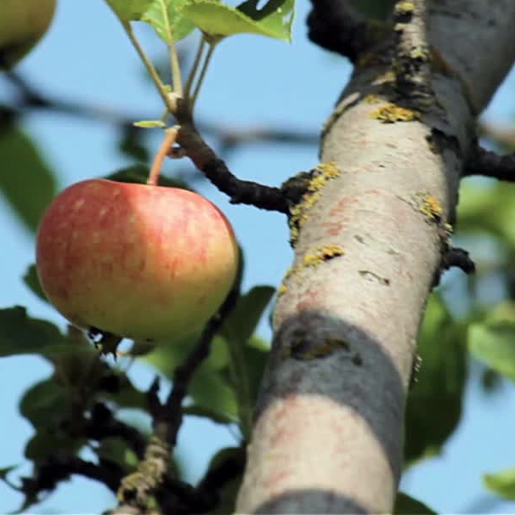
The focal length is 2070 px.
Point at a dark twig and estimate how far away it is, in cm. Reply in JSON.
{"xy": [170, 419], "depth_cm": 64.5}
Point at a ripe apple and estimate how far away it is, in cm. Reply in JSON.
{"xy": [136, 258], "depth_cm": 60.1}
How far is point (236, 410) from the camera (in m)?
0.690
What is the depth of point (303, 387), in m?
0.510
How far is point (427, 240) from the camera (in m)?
0.560
